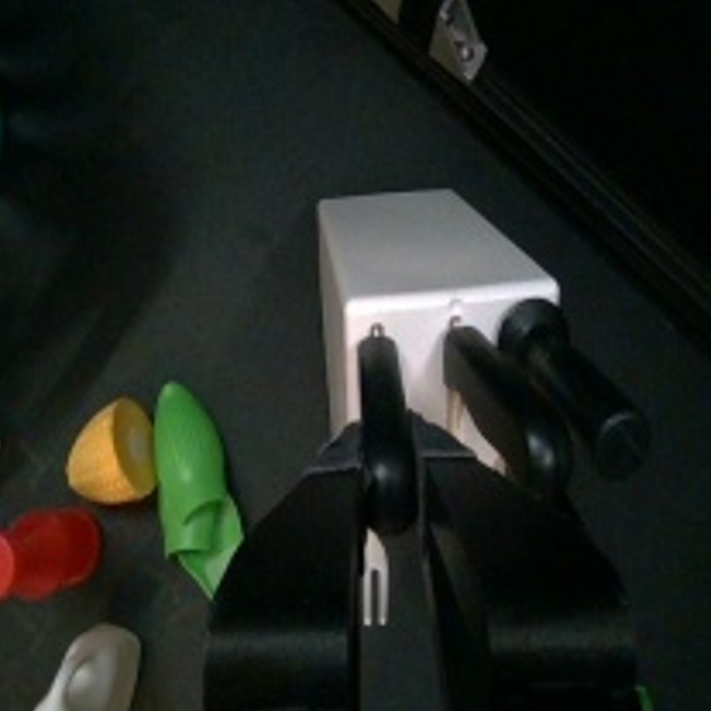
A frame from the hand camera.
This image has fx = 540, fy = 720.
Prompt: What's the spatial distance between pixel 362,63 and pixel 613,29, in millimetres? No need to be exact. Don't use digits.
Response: one hundred thirty-three millimetres

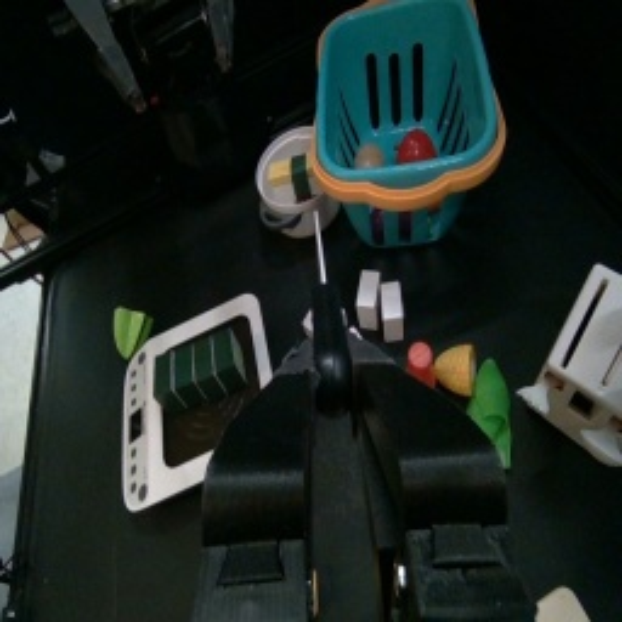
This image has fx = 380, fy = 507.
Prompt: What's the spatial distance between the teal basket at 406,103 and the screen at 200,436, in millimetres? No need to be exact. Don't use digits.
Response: four hundred twenty-five millimetres

